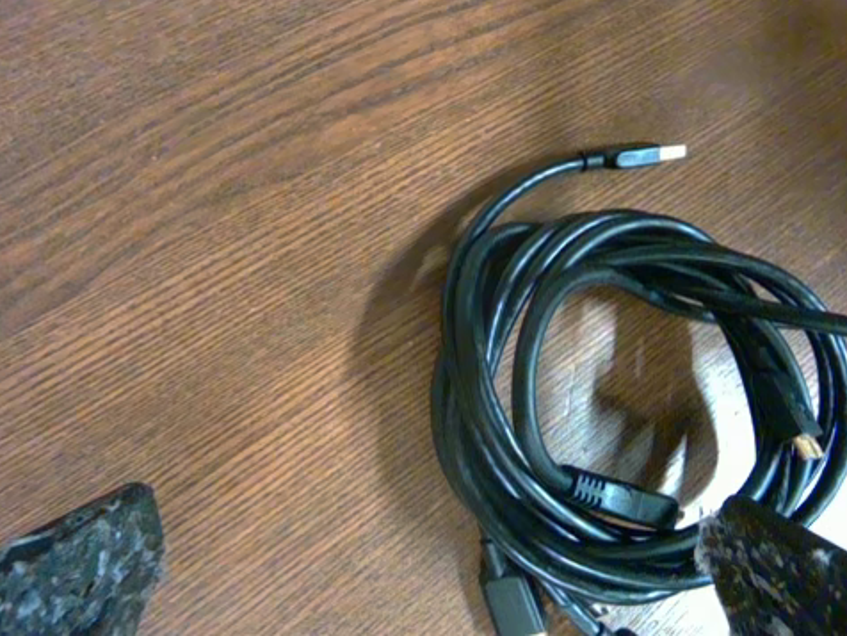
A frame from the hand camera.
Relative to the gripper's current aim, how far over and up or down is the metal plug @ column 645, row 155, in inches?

right 2.7 inches, up 1.3 inches

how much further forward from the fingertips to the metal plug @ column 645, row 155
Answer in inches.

5.4 inches

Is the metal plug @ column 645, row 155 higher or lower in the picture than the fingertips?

higher

